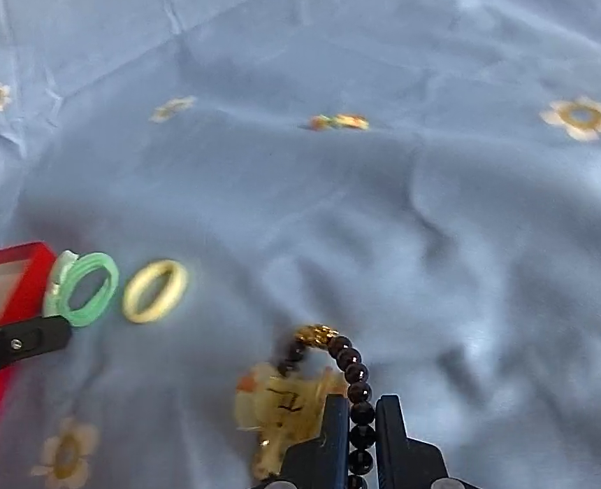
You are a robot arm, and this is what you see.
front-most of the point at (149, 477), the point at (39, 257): The point at (149, 477)
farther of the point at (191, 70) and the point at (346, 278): The point at (191, 70)
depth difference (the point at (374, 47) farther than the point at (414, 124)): 8 cm
